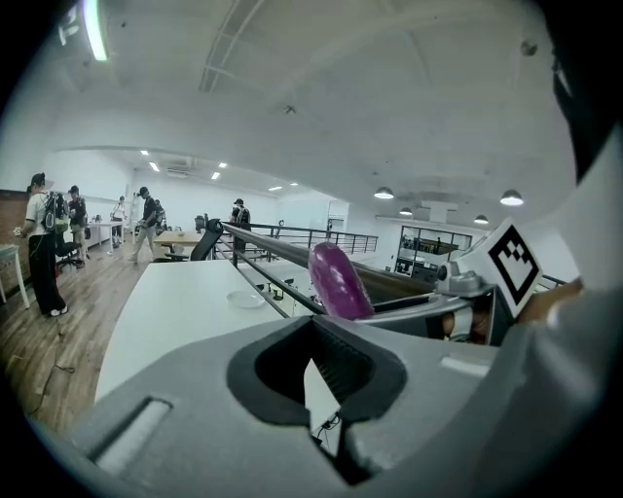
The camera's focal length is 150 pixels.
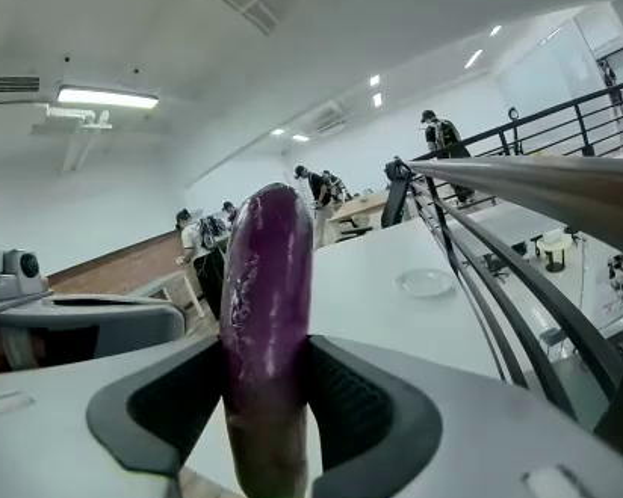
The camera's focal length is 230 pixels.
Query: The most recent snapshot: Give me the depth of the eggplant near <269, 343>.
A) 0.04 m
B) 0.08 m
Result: B) 0.08 m
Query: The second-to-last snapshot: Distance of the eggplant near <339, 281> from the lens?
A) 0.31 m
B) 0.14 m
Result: B) 0.14 m
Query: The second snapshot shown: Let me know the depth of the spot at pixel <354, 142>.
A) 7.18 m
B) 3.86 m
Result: A) 7.18 m
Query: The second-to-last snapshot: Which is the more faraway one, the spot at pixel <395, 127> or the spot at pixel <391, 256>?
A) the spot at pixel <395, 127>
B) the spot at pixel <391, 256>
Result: B) the spot at pixel <391, 256>
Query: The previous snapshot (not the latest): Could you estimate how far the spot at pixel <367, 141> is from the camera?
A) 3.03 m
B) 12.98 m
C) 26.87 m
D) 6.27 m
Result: A) 3.03 m
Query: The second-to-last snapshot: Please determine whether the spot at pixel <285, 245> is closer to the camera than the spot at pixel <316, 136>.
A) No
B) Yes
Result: B) Yes
